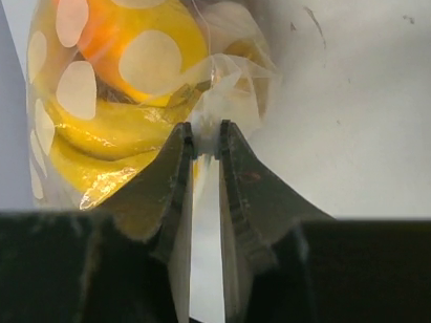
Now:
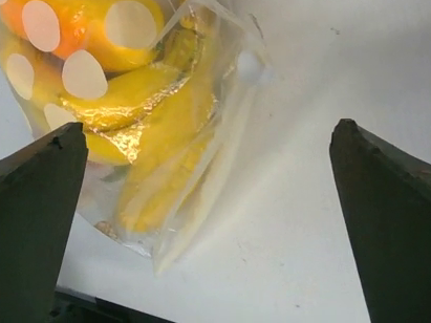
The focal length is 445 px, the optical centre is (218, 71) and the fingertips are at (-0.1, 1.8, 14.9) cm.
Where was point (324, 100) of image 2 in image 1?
[396, 104]
